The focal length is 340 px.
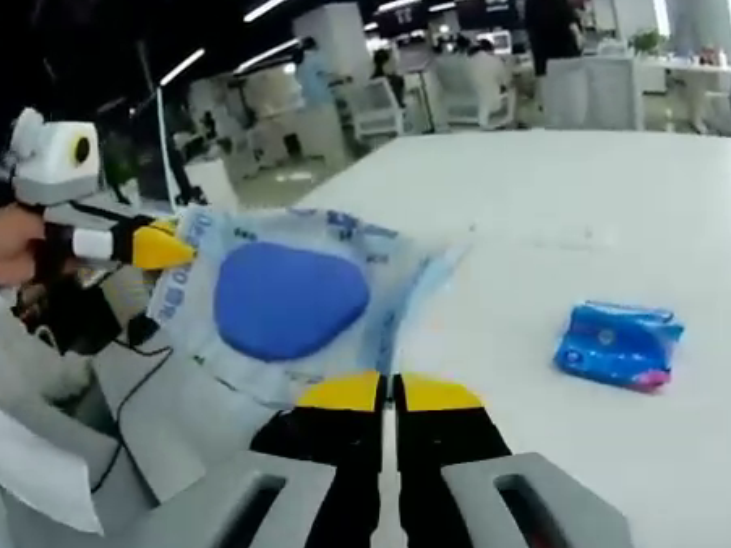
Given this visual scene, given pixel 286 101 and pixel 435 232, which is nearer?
pixel 435 232

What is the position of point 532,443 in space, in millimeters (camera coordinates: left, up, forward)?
(-141, -155, 250)

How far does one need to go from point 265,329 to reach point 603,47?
4470 mm

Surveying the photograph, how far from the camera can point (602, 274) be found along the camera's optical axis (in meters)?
0.374

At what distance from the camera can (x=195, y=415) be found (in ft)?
1.233

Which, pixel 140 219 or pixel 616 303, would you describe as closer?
pixel 140 219

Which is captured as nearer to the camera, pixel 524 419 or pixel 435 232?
pixel 524 419

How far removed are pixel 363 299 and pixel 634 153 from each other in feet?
2.677

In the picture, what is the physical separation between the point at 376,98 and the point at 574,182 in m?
2.620

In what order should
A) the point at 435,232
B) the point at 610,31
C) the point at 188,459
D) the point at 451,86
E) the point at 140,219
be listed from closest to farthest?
the point at 140,219 < the point at 188,459 < the point at 435,232 < the point at 451,86 < the point at 610,31

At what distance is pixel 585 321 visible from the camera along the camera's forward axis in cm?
29.4

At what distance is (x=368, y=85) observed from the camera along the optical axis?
2729 mm

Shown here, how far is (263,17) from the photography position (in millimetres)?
4163

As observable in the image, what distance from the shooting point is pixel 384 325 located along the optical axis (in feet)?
0.561

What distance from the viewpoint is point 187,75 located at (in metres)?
4.283

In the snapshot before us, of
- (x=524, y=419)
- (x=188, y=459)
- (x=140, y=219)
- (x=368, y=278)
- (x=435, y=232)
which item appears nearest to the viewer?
(x=368, y=278)

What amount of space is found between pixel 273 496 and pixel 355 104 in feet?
10.910

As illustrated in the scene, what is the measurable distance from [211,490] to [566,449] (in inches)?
11.39

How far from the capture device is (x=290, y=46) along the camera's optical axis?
14.698 ft

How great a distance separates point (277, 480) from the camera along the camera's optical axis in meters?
0.058

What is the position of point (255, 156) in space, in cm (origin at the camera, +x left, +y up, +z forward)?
(162.0, 165.8, 459.0)

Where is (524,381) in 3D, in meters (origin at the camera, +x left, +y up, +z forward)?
(-0.155, -0.113, 0.306)

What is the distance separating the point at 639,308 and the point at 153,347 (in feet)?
2.375
